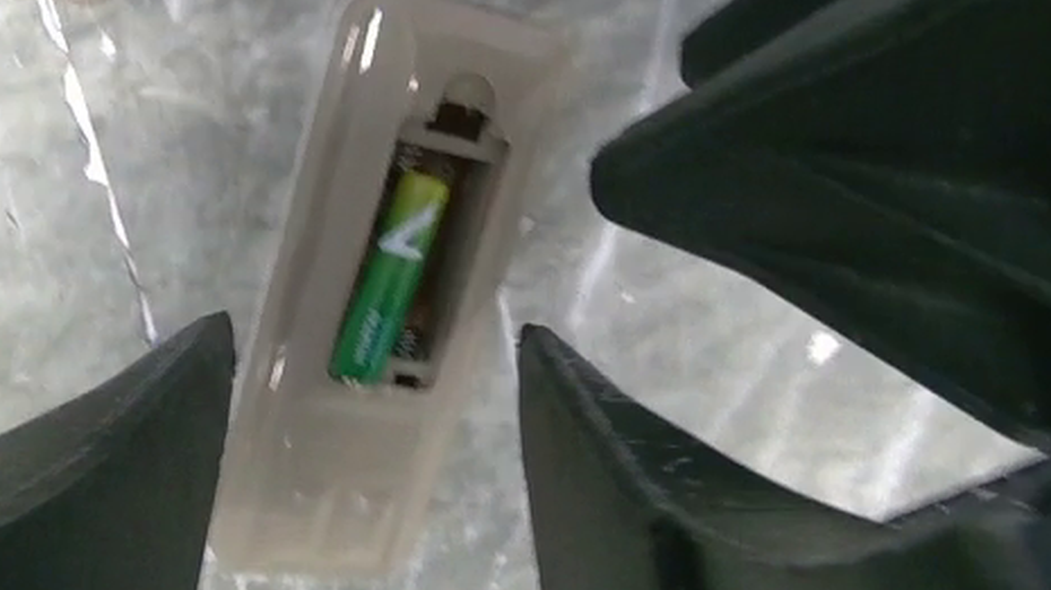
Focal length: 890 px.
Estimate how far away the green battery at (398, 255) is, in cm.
17.2
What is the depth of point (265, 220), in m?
0.188
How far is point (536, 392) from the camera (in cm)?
12.9
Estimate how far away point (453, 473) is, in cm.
22.6
